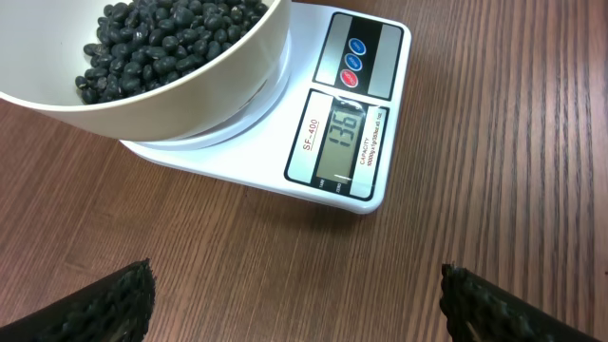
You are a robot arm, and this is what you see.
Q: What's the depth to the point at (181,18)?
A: 18.8 centimetres
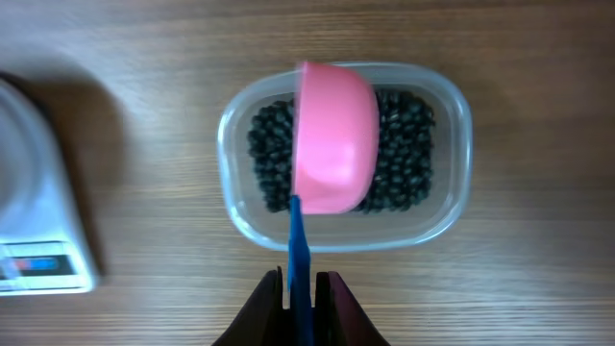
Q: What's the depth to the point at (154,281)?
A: 31.9 centimetres
